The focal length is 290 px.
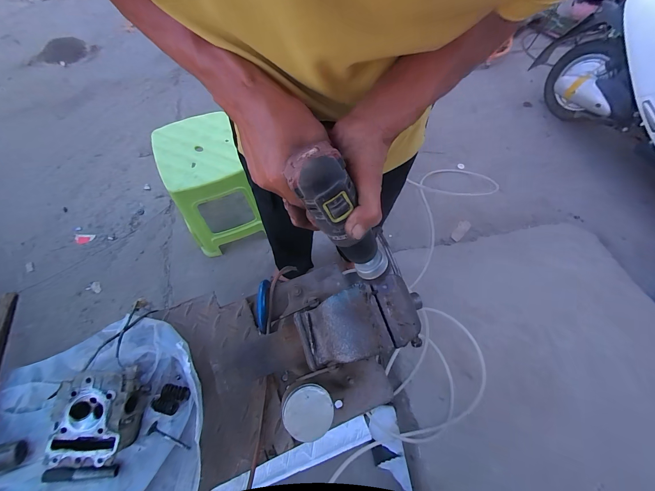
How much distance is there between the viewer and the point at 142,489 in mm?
431

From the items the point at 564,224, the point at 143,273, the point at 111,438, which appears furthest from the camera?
the point at 564,224

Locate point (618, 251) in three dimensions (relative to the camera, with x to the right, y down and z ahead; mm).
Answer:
(1369, 26, 1372)

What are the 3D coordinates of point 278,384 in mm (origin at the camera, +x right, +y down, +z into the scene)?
(-89, 251, 526)

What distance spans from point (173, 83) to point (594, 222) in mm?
2306

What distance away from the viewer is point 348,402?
20.92 inches

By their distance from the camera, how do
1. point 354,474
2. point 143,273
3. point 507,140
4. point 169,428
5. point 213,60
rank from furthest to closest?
1. point 507,140
2. point 143,273
3. point 354,474
4. point 169,428
5. point 213,60

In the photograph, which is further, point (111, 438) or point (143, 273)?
point (143, 273)

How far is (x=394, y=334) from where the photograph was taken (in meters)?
0.390

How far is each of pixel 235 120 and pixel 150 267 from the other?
113.8 centimetres

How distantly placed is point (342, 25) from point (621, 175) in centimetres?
183.8

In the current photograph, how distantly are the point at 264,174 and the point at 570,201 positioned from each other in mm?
1712

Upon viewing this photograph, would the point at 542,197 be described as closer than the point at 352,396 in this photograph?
No

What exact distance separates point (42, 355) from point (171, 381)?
87.8cm

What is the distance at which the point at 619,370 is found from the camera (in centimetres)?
103.9

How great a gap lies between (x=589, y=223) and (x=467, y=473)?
1.280 m

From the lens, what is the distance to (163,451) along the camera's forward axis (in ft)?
1.494

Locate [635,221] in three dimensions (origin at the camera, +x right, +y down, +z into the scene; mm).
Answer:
(1456, -111, 1380)

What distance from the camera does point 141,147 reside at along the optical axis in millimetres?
1496

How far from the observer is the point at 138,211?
1335 mm

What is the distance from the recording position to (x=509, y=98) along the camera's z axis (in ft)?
5.424

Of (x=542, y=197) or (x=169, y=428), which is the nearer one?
(x=169, y=428)

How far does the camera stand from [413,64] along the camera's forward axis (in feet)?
0.938
